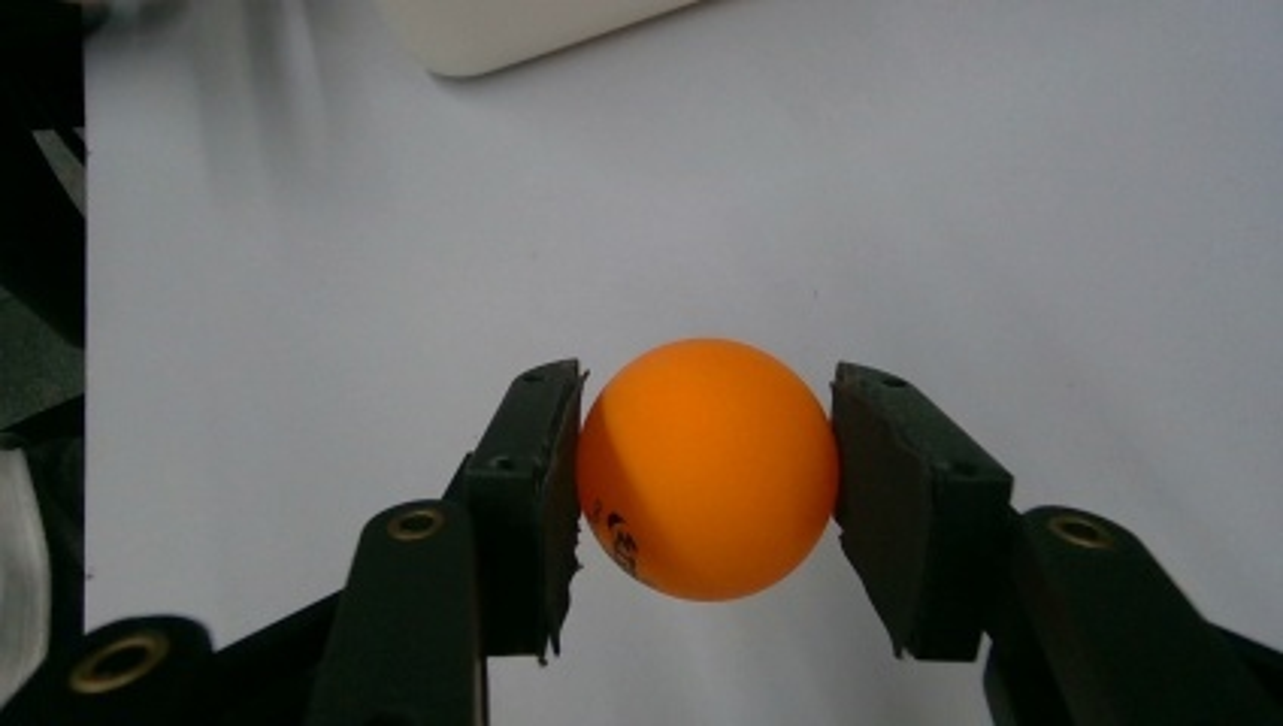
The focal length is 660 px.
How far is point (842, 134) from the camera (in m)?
0.265
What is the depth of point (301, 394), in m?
0.236
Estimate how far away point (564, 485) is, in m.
0.082
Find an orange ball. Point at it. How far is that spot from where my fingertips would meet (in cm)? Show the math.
Where the fingertips would meet: at (692, 401), depth: about 11.2 cm
Orange ball: at (706, 464), depth: about 7.3 cm
Forward = object depth - fingertip depth = 7.3 - 11.2 = -3.9 cm
Right of the fingertips: about -0.2 cm
Down from the fingertips: about 0.5 cm
Distance = sqrt(forward^2 + right^2 + down^2) = sqrt((-3.9)^2 + (-0.2)^2 + 0.5^2) = 3.9 cm
